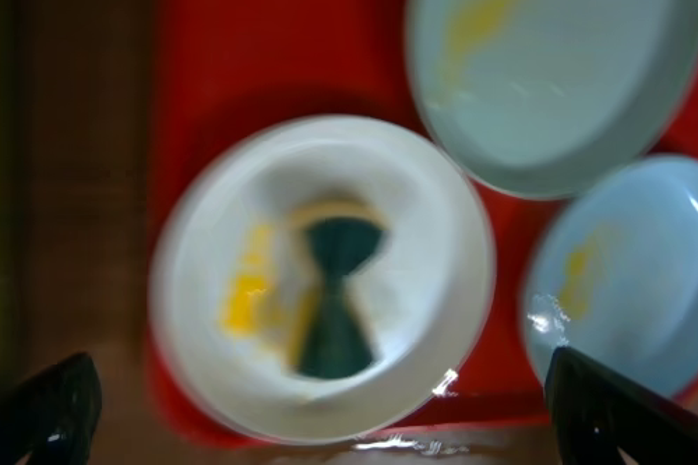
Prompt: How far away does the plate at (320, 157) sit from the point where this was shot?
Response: It's about 24.5cm away.

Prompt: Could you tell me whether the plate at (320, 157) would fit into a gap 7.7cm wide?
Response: No.

